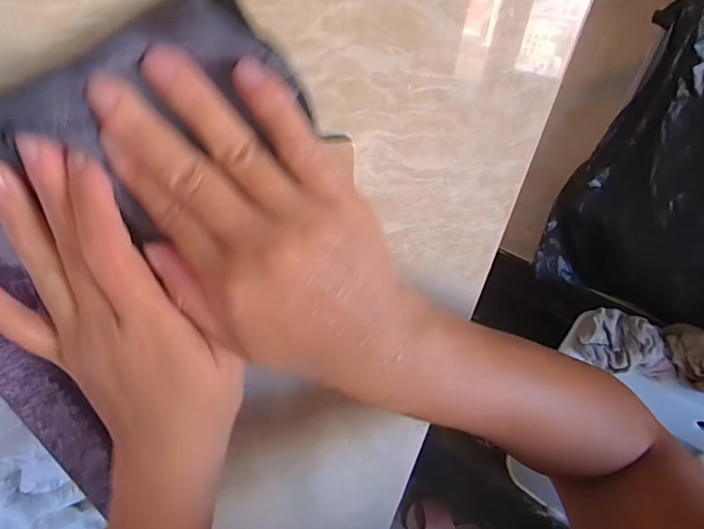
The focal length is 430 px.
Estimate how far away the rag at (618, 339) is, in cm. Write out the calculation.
Edge pixels: (563, 340), (677, 377)
Real size ≈ 23.6 cm
Apparent size = sqrt((677 - 563)^2 + (377 - 340)^2) = 120 px
Depth = focal length * real size / apparent size = 430 * 23.6 / 120 = 84.6 cm
